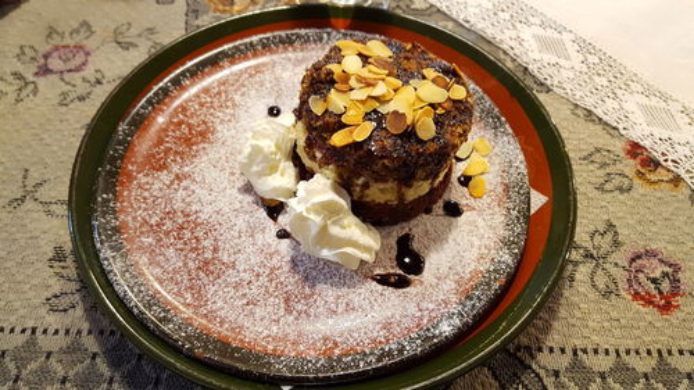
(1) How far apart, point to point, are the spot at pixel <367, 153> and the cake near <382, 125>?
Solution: About 1.7 centimetres
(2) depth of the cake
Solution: About 40.9 centimetres
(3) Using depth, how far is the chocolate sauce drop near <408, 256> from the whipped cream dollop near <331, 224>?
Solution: About 4.8 centimetres
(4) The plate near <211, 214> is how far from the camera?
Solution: About 44.7 centimetres
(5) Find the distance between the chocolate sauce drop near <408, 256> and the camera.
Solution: About 43.4 centimetres
